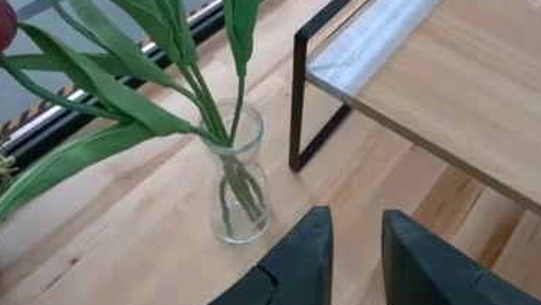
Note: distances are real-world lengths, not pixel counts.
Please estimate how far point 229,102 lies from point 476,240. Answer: Close to 272 millimetres.
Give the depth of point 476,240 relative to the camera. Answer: About 428 millimetres.
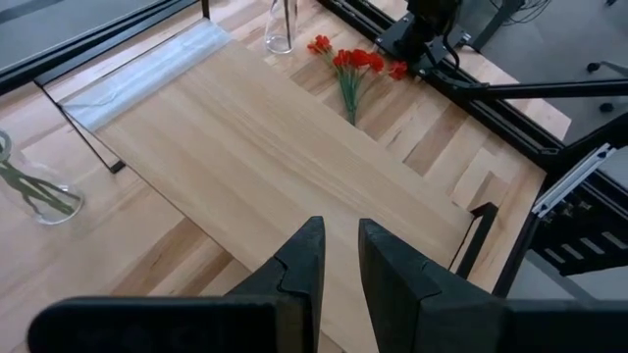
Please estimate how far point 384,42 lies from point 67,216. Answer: Close to 607 millimetres.
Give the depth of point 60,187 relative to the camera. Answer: About 376 millimetres.
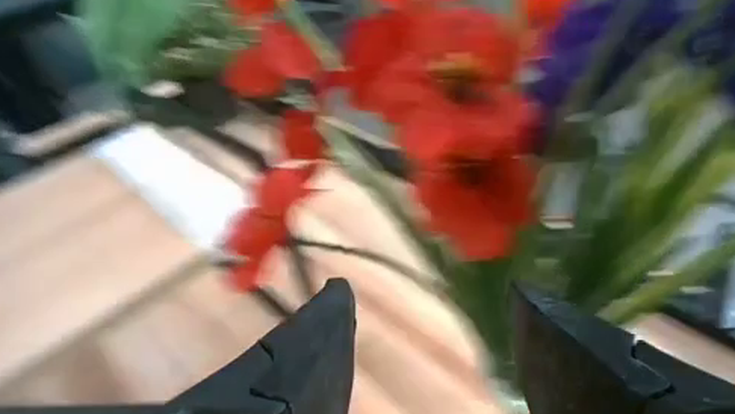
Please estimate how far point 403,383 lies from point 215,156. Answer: Close to 433 millimetres.
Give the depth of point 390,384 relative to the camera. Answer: About 350 millimetres.
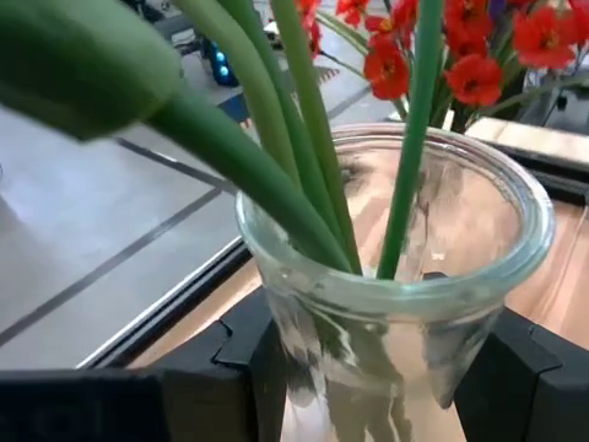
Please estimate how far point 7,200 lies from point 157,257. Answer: Close to 1208 millimetres.
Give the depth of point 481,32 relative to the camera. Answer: About 229 millimetres.
